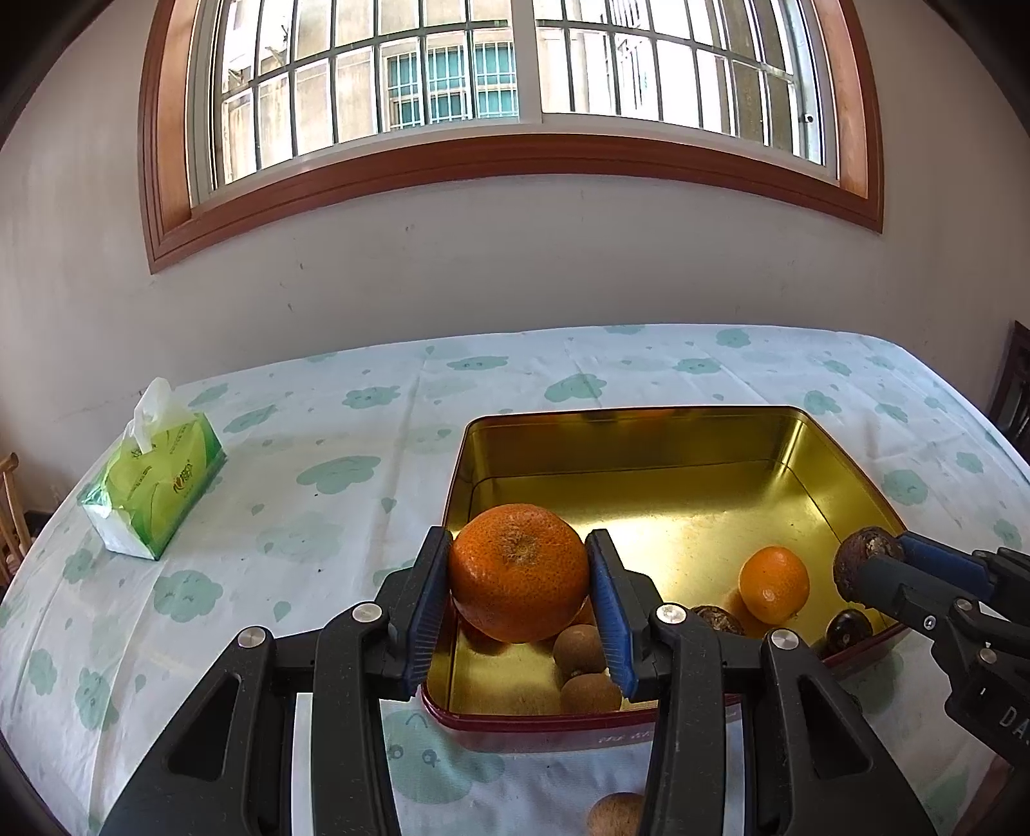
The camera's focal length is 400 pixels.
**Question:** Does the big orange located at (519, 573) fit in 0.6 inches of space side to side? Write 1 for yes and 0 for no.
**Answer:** 0

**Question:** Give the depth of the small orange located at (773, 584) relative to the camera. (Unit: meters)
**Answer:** Approximately 0.148 meters

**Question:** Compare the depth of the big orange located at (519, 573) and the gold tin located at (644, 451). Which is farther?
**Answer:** The gold tin

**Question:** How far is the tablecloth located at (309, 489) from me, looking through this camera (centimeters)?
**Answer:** Approximately 27.0 centimeters

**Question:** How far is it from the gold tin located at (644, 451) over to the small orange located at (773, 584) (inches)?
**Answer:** Approximately 5.1 inches

